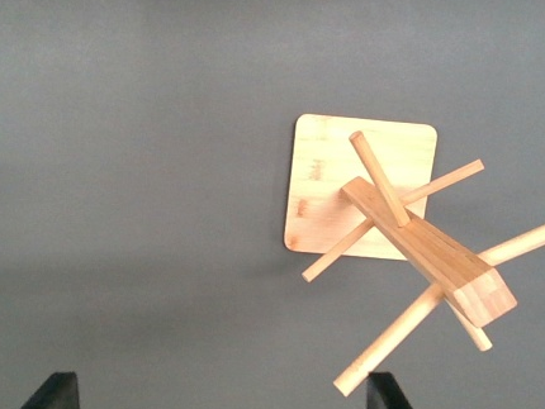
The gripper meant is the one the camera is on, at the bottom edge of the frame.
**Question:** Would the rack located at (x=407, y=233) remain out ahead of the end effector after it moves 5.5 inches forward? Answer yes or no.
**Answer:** yes

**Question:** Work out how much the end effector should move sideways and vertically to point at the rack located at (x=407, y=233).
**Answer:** I'd say 5.0 inches to the right and 1.0 inches up.

